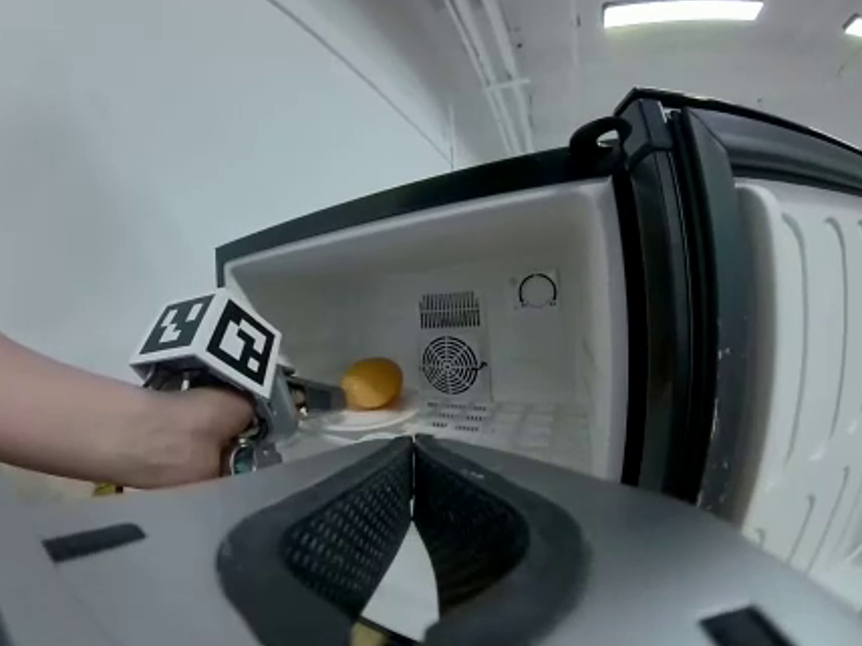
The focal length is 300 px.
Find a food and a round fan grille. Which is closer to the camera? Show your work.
Food: at (371, 383), depth ≈ 33.7 cm
Round fan grille: at (448, 363), depth ≈ 38.8 cm
Compare the depths: 33.7 < 38.8
Answer: food
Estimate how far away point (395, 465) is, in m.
0.09
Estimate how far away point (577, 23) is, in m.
1.78
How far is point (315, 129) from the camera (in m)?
0.86
